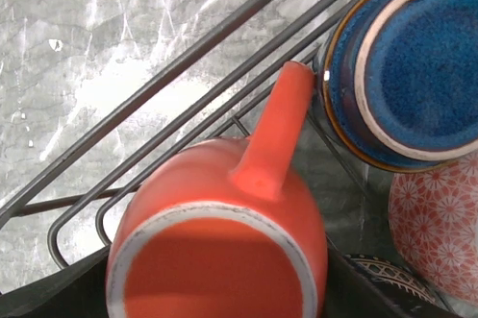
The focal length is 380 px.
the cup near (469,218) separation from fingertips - 102 mm
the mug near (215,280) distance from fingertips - 49 mm
